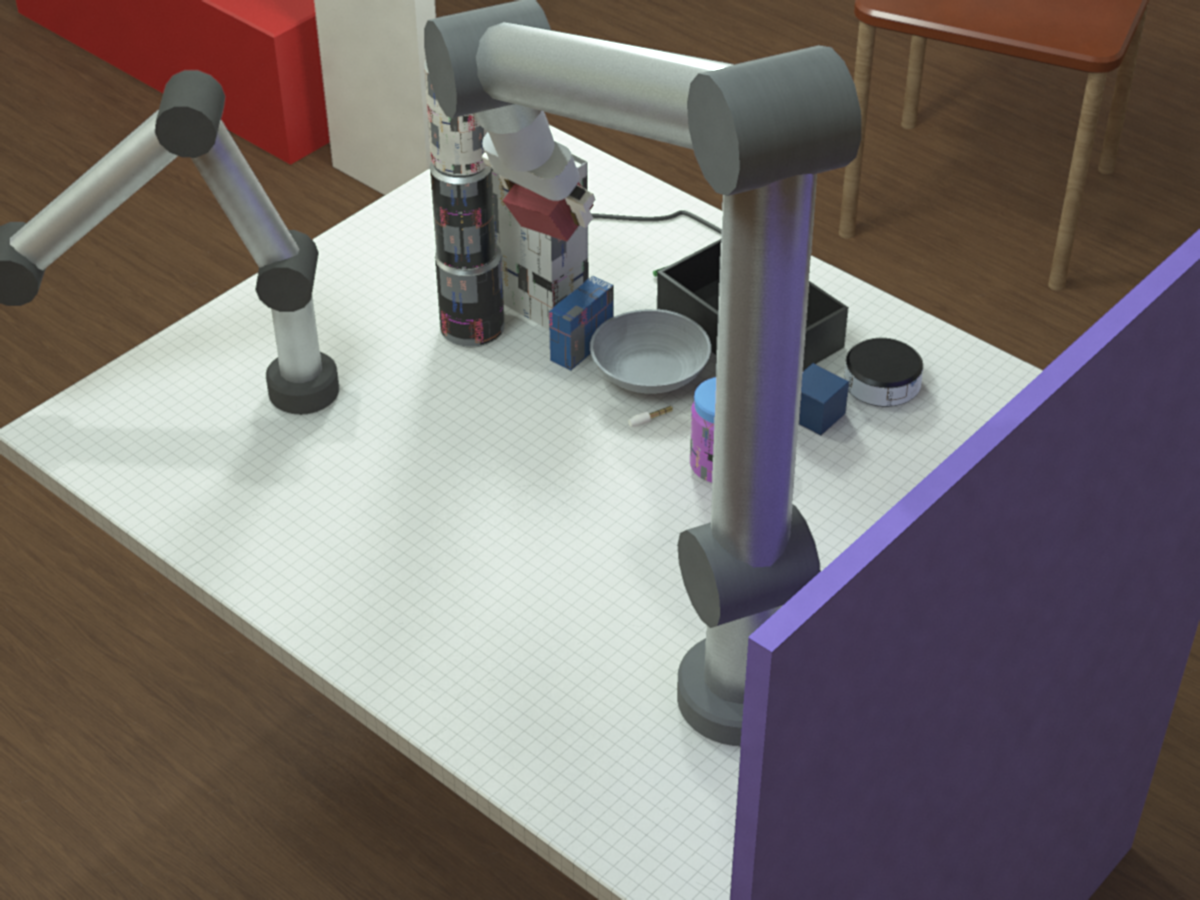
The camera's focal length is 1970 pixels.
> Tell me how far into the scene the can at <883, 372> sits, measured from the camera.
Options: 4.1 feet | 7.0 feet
7.0 feet
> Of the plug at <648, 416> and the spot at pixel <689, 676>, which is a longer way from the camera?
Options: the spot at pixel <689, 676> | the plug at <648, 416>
the plug at <648, 416>
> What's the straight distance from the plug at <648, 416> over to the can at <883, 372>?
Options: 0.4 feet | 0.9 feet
0.9 feet
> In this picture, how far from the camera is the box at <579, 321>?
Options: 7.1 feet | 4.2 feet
7.1 feet
